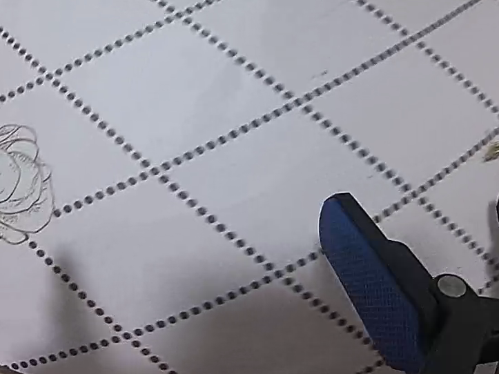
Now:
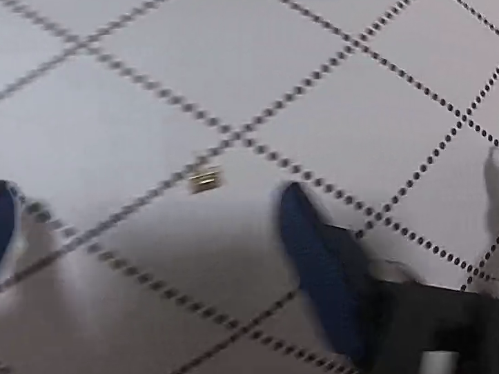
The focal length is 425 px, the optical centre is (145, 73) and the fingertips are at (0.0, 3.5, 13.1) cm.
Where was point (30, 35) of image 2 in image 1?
[373, 25]
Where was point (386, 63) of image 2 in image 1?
out of view
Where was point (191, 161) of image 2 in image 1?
[484, 137]
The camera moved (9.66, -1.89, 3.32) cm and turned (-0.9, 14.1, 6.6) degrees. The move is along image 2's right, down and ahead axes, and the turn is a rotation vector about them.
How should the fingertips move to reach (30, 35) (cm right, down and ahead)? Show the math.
Match in image 1: (373, 25)
Lens distortion: too large to triangulate
Estimated depth ≈ 15.3 cm
Right of the camera ≈ -4.3 cm
Down from the camera ≈ -1.4 cm
Offset = (right, down, depth) - fingertips = (-4.3, -1.4, 15.3) - (0.0, 3.5, 13.1) = (-4.3, -4.9, 2.2) cm
If I closed now, would that point be between the fingertips? no
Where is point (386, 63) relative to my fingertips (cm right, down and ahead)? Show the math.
Match in image 1: out of view, so can't triangulate
Estimated depth ≈ 15.3 cm
Right of the camera ≈ 9.8 cm
Down from the camera ≈ -0.4 cm
Offset = (right, down, depth) - fingertips = (9.8, -0.4, 15.3) - (0.0, 3.5, 13.1) = (9.8, -3.9, 2.2) cm
If I closed now, would that point be between the fingertips? no
